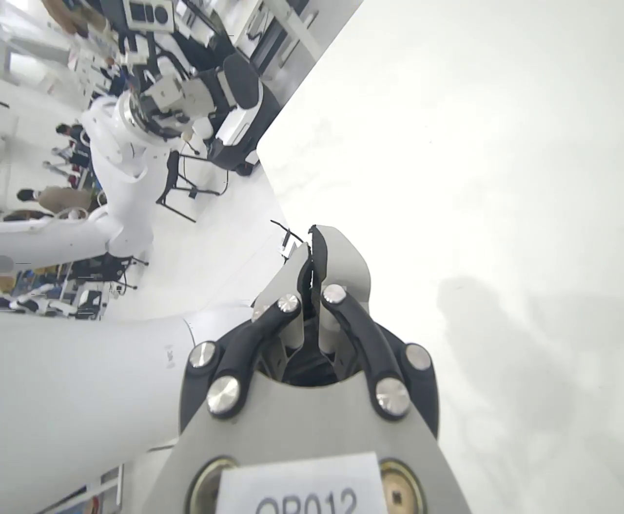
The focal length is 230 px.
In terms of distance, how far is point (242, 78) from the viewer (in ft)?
0.952

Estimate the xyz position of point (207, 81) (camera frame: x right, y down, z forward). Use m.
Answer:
(-0.143, -0.217, 0.287)

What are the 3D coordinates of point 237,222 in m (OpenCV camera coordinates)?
(-0.695, -0.205, 1.939)

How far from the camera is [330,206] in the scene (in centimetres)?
39.6

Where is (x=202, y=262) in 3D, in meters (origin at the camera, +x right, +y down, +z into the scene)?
(-1.152, 0.178, 2.212)

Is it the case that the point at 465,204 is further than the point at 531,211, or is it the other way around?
the point at 465,204

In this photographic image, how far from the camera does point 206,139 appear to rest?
1.750 m

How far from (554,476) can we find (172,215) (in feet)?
11.954

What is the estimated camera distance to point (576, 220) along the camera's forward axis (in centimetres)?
20.7

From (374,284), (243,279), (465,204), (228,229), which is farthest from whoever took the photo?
(228,229)

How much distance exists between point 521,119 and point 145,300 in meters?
4.022

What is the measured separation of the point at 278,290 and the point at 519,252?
10.28 inches

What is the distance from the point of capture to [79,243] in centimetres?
50.2

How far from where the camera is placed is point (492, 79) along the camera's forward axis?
0.275 meters

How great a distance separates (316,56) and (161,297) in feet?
9.882

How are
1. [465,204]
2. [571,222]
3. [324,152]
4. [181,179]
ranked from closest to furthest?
[571,222], [465,204], [324,152], [181,179]

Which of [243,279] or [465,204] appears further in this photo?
[243,279]

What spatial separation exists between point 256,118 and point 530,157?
171.5 cm

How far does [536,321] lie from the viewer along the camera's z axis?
0.209 m

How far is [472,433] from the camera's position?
0.218m

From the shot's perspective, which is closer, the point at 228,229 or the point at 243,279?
the point at 243,279

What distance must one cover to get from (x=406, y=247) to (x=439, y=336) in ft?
0.372

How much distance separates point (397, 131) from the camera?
34.2 centimetres
